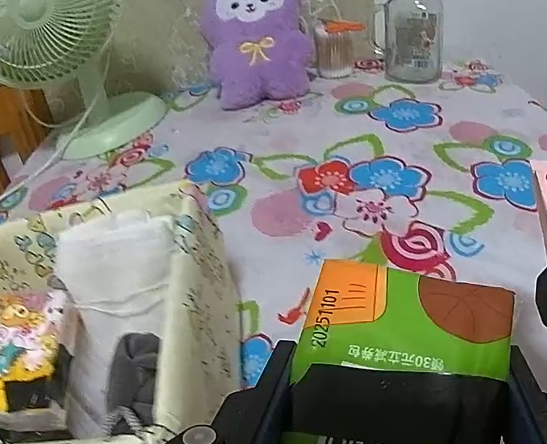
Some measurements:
pixel (135, 89) camera distance: 71 centimeters
depth at pixel (337, 330): 11 centimeters
depth reading for pixel (16, 194): 52 centimeters
pixel (67, 90) depth from viewpoint: 69 centimeters
depth reading for pixel (123, 330): 24 centimeters
pixel (285, 120) depth from viewpoint: 53 centimeters
camera-to-pixel (400, 294) distance: 11 centimeters
